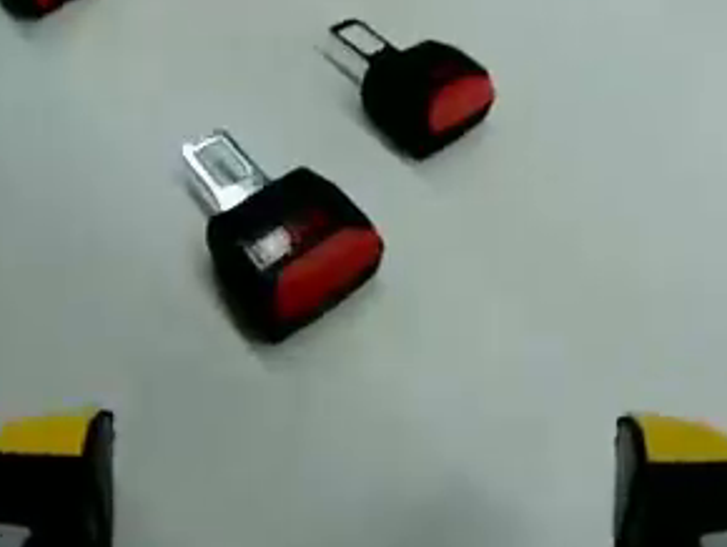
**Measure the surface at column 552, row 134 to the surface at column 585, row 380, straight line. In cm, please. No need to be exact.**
14

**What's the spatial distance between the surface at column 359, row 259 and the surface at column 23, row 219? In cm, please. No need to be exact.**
14

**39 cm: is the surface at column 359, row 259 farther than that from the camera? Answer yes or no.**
no

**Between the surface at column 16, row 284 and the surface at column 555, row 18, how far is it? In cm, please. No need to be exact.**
37

